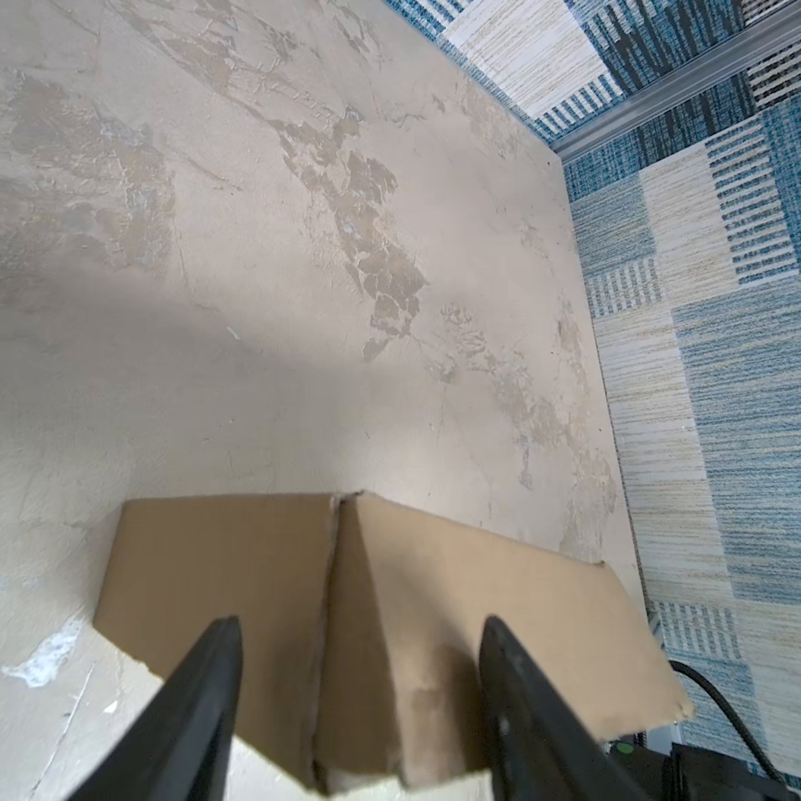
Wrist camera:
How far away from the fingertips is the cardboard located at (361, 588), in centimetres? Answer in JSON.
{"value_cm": 1.4}
